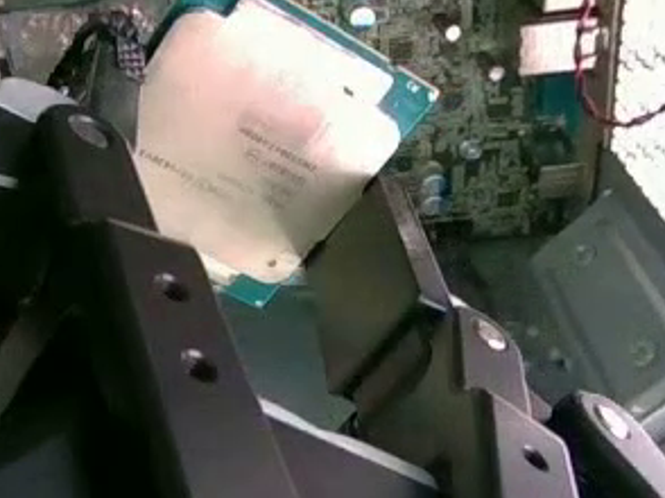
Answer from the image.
- Which is nearest the camera out of the point at (641, 476) and the cpu at pixel (261, 136)?
= point at (641, 476)
- Report the depth difference of the point at (412, 62) with respect to the point at (28, 198). Use centimeters. Roughly is fine. Leave out the unit.
= 21
- Find the depth of the point at (274, 75). Use centimeters. Roughly is fine. Leave out the unit.
= 14
- Looking from the camera, how much further away is the point at (306, 340) than the point at (403, 123)? Use centimeters. Roughly is fine. Leave out the unit.
= 18
